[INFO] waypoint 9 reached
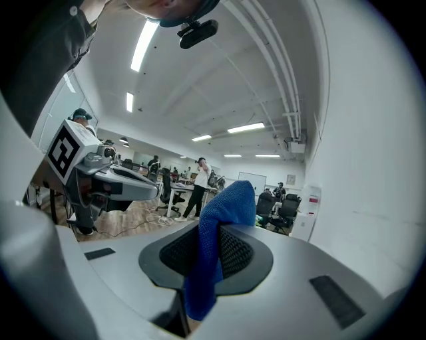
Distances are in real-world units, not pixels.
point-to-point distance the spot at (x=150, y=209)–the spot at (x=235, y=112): 4.02 meters.
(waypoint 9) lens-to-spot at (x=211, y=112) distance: 3.56 meters.
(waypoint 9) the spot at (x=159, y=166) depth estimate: 2.91 meters.
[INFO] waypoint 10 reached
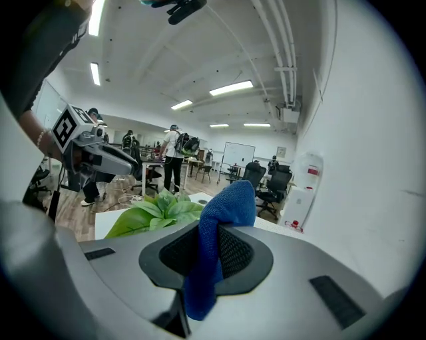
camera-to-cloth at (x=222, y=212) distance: 0.08 meters.
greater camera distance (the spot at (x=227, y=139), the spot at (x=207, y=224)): The spot at (x=227, y=139).
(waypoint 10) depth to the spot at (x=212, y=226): 0.08 meters.
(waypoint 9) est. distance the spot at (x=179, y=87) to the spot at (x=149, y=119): 2.51 meters.
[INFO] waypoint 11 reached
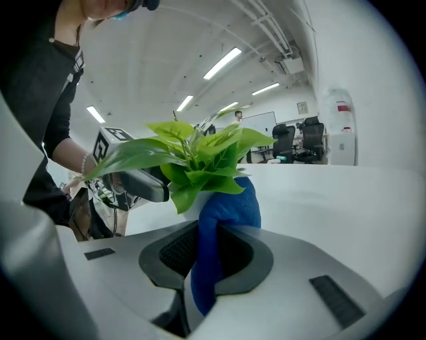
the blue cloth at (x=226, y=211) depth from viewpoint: 0.09 meters.
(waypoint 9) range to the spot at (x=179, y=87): 2.59 meters.
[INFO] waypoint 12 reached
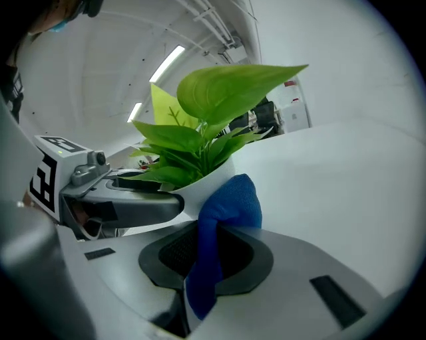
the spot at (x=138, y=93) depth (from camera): 2.65 meters.
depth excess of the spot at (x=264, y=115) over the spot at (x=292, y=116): 1.00 meters.
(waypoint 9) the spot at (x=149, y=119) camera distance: 4.11 meters.
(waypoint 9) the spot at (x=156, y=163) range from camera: 2.88 meters.
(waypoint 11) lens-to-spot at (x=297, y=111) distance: 3.47 meters.
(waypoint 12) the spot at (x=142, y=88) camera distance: 2.54 meters.
